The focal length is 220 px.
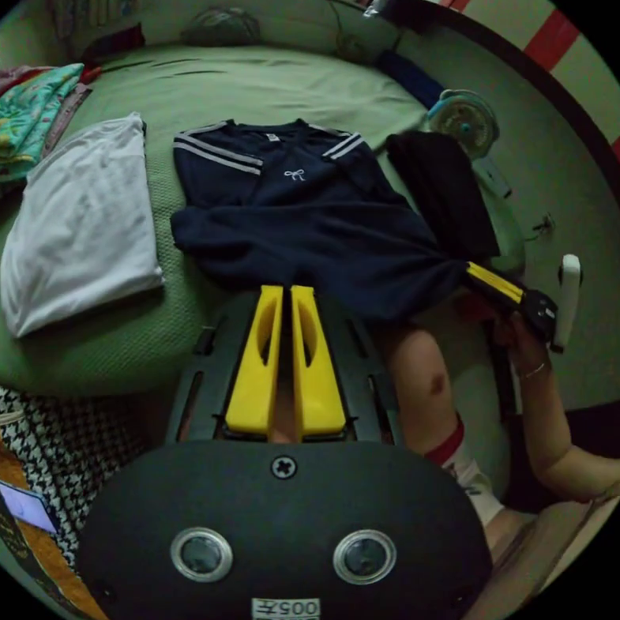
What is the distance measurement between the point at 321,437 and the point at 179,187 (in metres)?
0.353

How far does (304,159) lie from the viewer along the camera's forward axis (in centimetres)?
33.9

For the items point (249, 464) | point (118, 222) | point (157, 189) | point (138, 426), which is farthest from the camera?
point (138, 426)

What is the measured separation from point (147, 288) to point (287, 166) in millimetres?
292

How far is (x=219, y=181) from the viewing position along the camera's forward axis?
0.920 feet

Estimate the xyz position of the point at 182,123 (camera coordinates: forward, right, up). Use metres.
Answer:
(0.288, -0.240, 0.363)

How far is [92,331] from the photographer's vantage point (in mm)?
189

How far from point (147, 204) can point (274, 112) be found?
367 millimetres

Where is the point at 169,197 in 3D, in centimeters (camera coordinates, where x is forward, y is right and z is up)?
(25.1, -19.9, 16.0)

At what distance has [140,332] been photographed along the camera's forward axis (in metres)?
0.217

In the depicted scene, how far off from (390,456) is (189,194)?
1.135 ft

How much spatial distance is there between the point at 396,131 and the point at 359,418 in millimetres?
713

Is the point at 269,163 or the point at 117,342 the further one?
the point at 269,163

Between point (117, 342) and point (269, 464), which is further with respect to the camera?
point (117, 342)

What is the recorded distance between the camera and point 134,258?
203mm

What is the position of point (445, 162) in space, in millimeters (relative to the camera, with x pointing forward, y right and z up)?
(374, 308, 318)

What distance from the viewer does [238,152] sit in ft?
0.986

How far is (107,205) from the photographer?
0.186 m

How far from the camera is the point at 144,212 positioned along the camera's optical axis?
212mm

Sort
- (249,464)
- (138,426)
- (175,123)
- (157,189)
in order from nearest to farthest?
1. (249,464)
2. (157,189)
3. (175,123)
4. (138,426)

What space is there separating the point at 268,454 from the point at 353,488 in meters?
0.023

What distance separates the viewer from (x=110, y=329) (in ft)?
0.660

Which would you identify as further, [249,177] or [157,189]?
[249,177]
